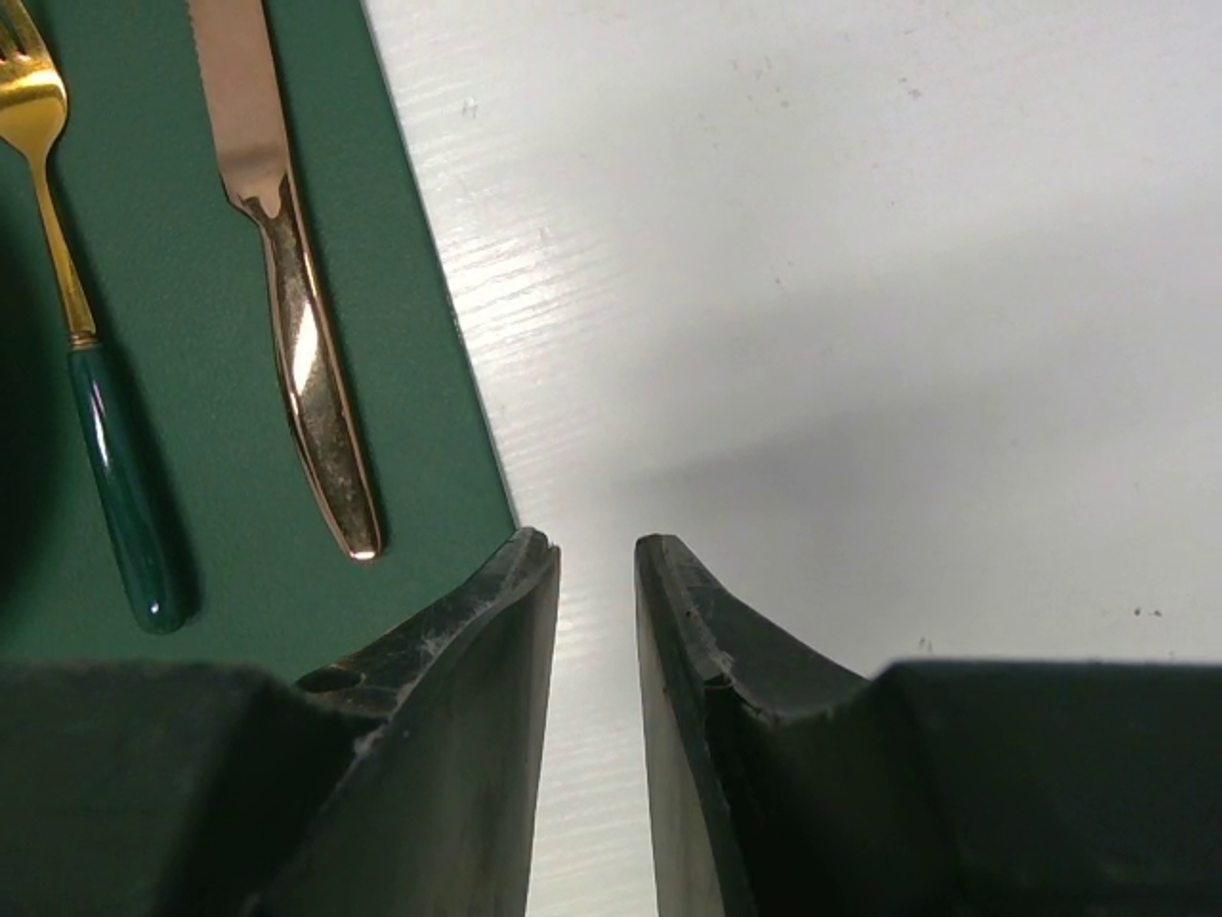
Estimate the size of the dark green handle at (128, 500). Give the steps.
Real span ≈ 8.1 cm
Edge pixels: (86, 348), (165, 633)
Span in pixels = √((165 − 86)² + (633 − 348)²) = 296 px
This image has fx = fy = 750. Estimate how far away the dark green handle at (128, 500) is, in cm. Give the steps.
Distance from the camera = focal length × real span / span in pixels = 750 × 8.1 / 296 = 20.5 cm
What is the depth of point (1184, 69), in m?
0.194
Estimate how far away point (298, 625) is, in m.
0.216
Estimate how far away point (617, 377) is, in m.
0.206
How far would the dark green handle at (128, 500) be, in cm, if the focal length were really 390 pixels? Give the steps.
Distance from the camera = focal length × real span / span in pixels = 390 × 8.1 / 296 = 10.7 cm
